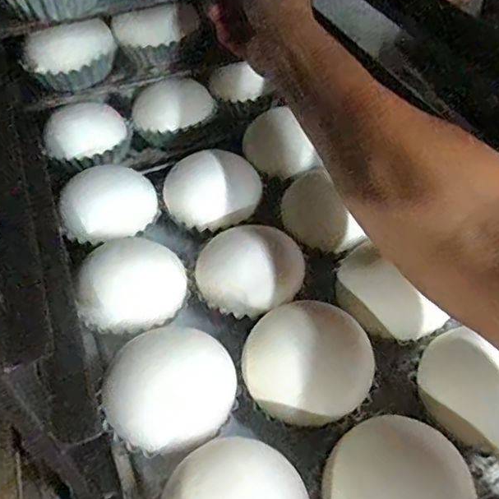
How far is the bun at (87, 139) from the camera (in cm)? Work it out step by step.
Endpoints: (42, 136), (132, 136)
True size ≈ 9.5 cm
Apparent size = 132 − 42 = 90 px
Focal length ≈ 530 px
Distance = focal length × true size / apparent size = 530 × 9.5 / 90 = 55.9 cm
